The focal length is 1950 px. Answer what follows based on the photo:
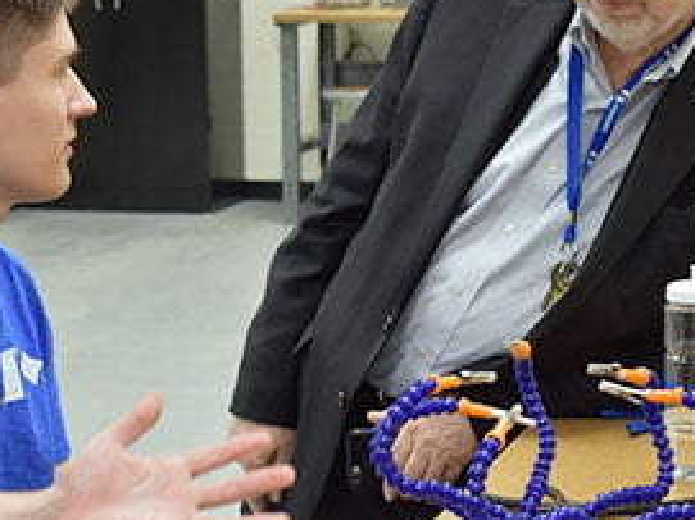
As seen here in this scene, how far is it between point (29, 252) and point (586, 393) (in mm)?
5032

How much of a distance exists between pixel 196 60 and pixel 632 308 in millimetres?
5799

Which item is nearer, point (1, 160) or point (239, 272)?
point (1, 160)

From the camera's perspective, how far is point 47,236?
7.53 metres

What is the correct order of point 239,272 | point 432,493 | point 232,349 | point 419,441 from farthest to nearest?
1. point 239,272
2. point 232,349
3. point 419,441
4. point 432,493

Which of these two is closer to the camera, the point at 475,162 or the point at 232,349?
the point at 475,162

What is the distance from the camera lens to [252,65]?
8.21 meters

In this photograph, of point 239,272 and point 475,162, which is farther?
point 239,272

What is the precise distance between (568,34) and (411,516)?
64cm

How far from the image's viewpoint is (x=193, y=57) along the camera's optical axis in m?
8.00

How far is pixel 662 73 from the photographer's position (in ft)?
7.72

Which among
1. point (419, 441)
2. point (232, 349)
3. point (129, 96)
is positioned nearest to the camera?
point (419, 441)

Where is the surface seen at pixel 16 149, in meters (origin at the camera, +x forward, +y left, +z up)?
(2.04, 0.35, 0.12)

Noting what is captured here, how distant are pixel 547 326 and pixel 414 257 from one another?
0.69 feet

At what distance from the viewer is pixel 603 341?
7.70 ft

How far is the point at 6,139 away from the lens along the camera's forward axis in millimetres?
2035

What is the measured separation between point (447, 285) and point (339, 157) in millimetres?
287

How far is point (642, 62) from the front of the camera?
2.40 m

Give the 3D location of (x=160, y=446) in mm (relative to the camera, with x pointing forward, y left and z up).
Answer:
(4666, 448, -448)

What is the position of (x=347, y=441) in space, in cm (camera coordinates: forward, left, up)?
(244, 0, -23)

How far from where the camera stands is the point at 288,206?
7811 mm

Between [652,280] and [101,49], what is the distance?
235 inches

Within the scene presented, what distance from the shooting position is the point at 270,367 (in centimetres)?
257
